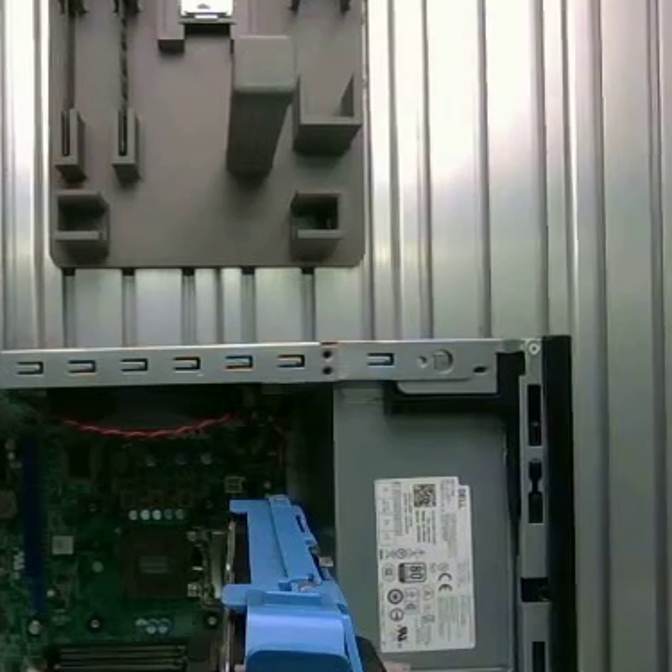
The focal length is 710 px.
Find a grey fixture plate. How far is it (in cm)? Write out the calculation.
Pixel: (199, 133)
Opposite edges: (52, 111), (362, 111)
Size in pixels = 362 - 52 = 310 px
Physical size ≈ 19.4 cm
Distance = focal length * physical size / size in pixels = 710 * 19.4 / 310 = 44.4 cm
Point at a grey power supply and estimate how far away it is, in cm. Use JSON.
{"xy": [448, 439], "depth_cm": 31.4}
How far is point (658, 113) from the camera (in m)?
0.477
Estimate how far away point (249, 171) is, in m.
0.461
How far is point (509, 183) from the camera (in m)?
0.474
